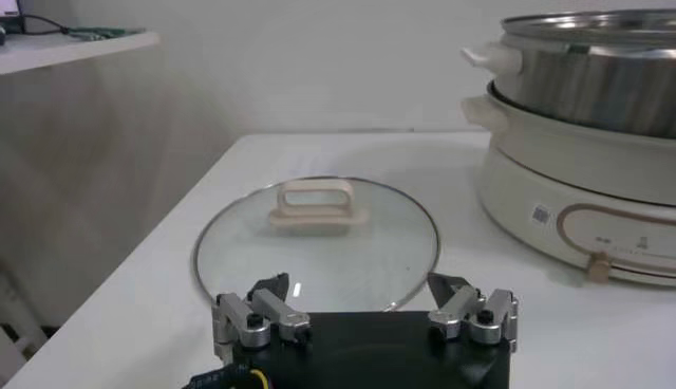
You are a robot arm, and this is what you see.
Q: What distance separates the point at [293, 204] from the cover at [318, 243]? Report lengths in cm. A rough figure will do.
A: About 5cm
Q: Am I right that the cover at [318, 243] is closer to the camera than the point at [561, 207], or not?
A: No
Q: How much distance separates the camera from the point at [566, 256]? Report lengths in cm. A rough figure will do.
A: About 34cm
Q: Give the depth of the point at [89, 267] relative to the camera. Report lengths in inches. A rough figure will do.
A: About 40in
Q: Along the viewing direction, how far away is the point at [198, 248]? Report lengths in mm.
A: About 405mm
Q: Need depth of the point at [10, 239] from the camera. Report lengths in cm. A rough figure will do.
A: About 98cm
